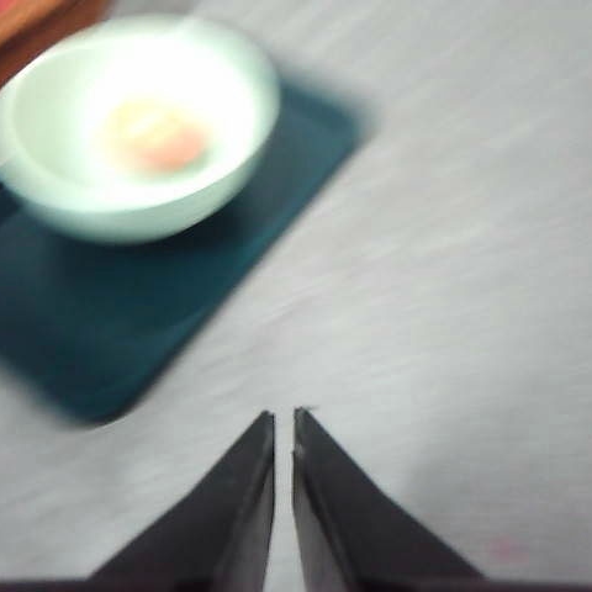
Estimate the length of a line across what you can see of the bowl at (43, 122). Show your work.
Real span ≈ 12.7 cm
Opposite edges: (67, 40), (212, 212)
Span in pixels = √((212 - 67)² + (212 - 40)²) = 225 px
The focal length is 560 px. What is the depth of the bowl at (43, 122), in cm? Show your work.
Distance from the camera = focal length · real span / span in pixels = 560 · 12.7 / 225 = 31.6 cm
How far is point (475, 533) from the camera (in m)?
0.242
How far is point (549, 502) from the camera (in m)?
0.251
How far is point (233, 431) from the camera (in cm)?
26.0
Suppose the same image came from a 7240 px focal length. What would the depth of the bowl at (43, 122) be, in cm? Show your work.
Distance from the camera = focal length · real span / span in pixels = 7240 · 12.7 / 225 = 408.7 cm
